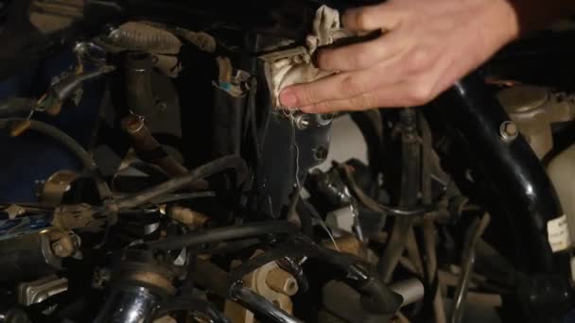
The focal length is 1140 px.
> 3 cm wide hole, the rusty metal part at [152, 145] pass or not
Yes
> How long is the rusty metal part at [152, 145] please in cm? A rough figure will do. Number only.
8
> Out of the white label at [559, 234] and the black cable at [223, 234], which one is the farther away?
white label
